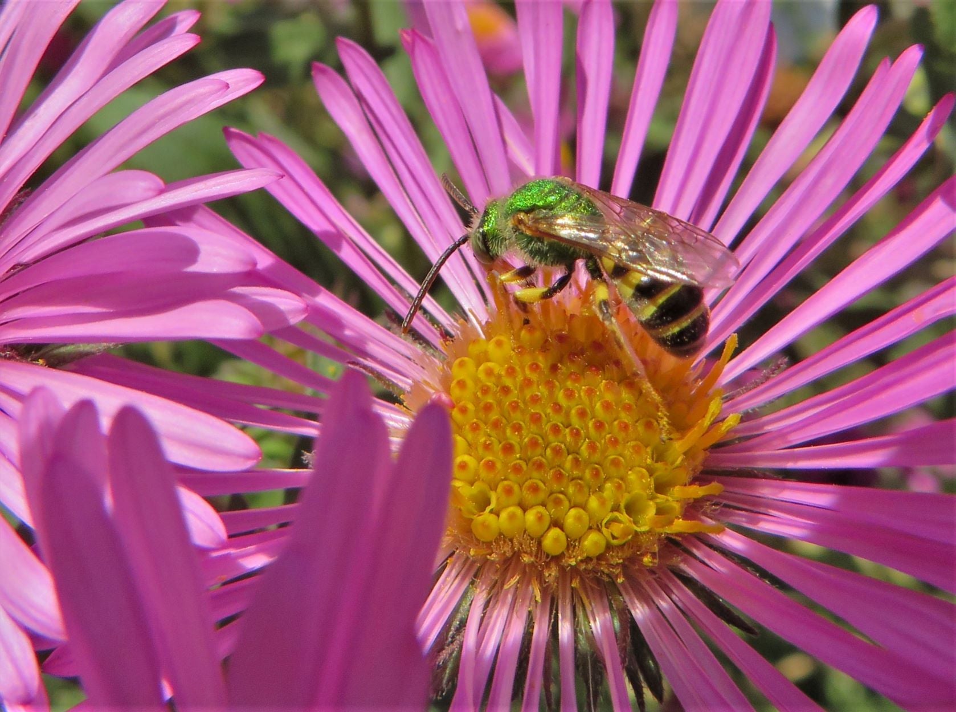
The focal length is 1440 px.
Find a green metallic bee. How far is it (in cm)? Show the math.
Location: (605, 252)
Opposite edges: (448, 188), (728, 283)
Size in pixels = sqrt((728 - 448)^2 + (283 - 188)^2) = 296 px
Physical size: about 1.1 cm
Depth = focal length * physical size / size in pixels = 1440 * 1.1 / 296 = 5.4 cm
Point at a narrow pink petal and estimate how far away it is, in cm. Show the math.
Location: (414, 173)
Opposite edges: (345, 40), (481, 308)
Size in pixels = sqrt((481 - 345)^2 + (308 - 40)^2) = 301 px
Physical size: about 1.2 cm
Depth = focal length * physical size / size in pixels = 1440 * 1.2 / 301 = 5.7 cm
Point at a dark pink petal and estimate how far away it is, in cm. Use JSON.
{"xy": [160, 411], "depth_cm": 4.5}
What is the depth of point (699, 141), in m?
0.055
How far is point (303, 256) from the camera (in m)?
0.069
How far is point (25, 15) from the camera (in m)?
0.051
